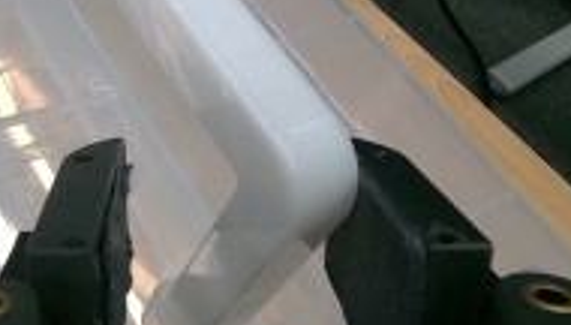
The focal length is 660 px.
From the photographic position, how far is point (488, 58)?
152.1cm

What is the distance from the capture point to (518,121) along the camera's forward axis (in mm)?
1455

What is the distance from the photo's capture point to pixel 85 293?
71 mm

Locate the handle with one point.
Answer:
[187,40]

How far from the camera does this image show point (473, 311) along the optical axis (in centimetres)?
7.9

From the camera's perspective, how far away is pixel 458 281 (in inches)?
3.06

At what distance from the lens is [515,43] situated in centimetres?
157.8
